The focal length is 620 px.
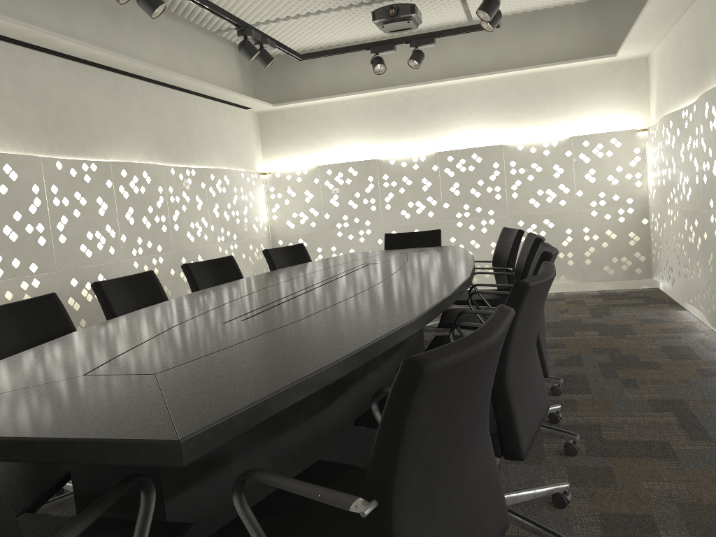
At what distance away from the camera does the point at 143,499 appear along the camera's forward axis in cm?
104

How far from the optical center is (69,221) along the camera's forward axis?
3646 mm

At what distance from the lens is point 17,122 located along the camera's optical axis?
11.1ft

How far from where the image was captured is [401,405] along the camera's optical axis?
0.85 meters

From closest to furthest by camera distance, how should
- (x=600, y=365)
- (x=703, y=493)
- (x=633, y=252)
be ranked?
(x=703, y=493)
(x=600, y=365)
(x=633, y=252)

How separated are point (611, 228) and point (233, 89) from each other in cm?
371

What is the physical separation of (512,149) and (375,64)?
1.87 meters

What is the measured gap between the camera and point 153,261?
452cm

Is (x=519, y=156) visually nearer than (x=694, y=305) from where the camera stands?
No

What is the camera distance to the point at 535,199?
5.61 meters

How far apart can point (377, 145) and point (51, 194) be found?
10.9ft

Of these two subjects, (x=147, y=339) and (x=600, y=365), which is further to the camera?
(x=600, y=365)

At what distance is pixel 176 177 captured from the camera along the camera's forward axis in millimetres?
4793

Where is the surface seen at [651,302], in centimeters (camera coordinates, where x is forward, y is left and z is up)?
(492, -233, -27)

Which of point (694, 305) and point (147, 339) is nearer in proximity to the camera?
point (147, 339)

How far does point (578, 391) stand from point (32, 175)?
306 cm

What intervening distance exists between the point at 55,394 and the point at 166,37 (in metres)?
4.28

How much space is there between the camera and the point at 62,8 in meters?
3.79

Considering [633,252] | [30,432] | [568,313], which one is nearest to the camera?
[30,432]

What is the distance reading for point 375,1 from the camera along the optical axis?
186 inches

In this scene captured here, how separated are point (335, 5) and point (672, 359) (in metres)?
3.38

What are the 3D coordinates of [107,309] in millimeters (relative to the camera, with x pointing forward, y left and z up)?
(2598, 1050, -171)

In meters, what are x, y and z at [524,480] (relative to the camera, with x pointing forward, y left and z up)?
(2.08, -0.56, -0.71)
